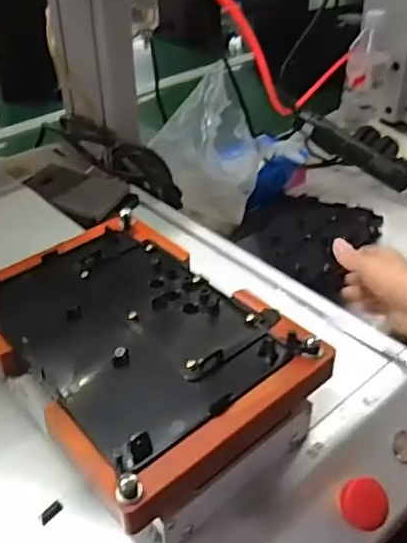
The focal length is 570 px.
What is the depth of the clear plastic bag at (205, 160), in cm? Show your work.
Edge pixels: (217, 65), (228, 233)
True span ≈ 21.9 cm
Apparent span = √((228 - 217)² + (233 - 65)²) = 168 px
Distance = focal length × true span / apparent span = 570 × 21.9 / 168 = 74.3 cm
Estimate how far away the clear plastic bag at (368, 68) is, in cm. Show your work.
Edge pixels: (377, 9), (356, 126)
True span ≈ 20.5 cm
Apparent span = √((377 - 356)² + (126 - 9)²) = 119 px
Distance = focal length × true span / apparent span = 570 × 20.5 / 119 = 98.2 cm
